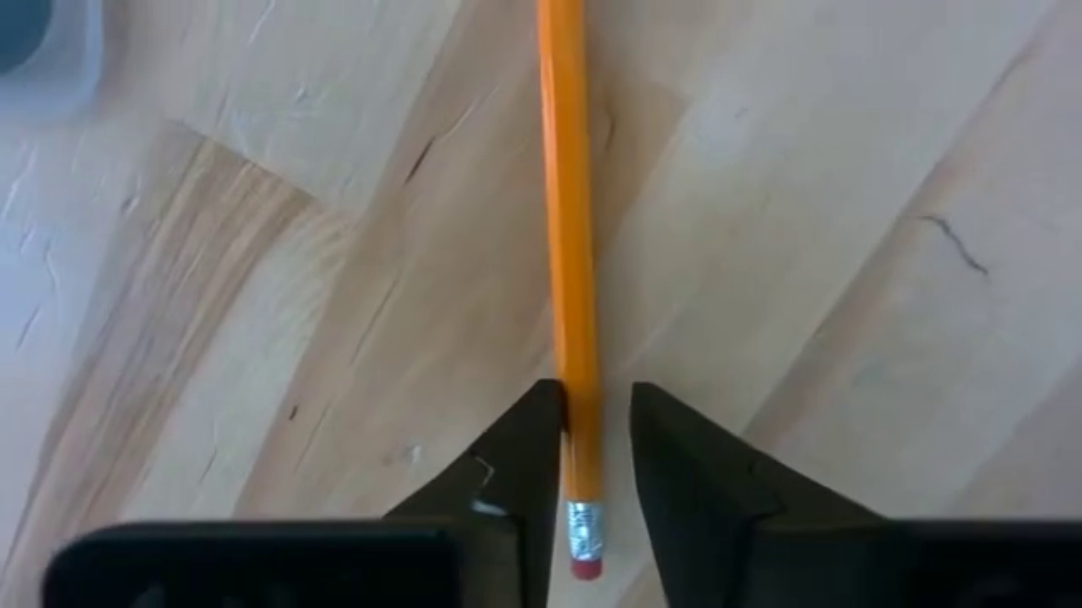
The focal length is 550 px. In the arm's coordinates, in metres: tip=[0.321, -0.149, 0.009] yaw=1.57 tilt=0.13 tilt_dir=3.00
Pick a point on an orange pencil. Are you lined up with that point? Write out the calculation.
Orange pencil: at (562, 32)
Spot straight below the gripper: (596, 404)
Gap right in the image ≈ -0.007 m
Gap up in the image ≈ 0.068 m
Image right, in the arm's axes = (cos(yaw), sin(yaw)) = (cos(1.57), sin(1.57)) = (0.001, 1.000)
Image up, in the arm's axes = (-sin(yaw), cos(yaw)) = (-1.000, 0.001)
Move = gap right · image right + gap up · image up = -0.007 · (0.001, 1.000) + 0.068 · (-1.000, 0.001) = (-0.068, -0.007) m
New position = tip + move = (0.321, -0.149) + (-0.068, -0.007) = (0.253, -0.156) m
Distance to move = √((-0.068)² + (-0.007)²) = 0.068 m
Lined up (within 0.02 m)? 0.068 ≥ 0.02, so no
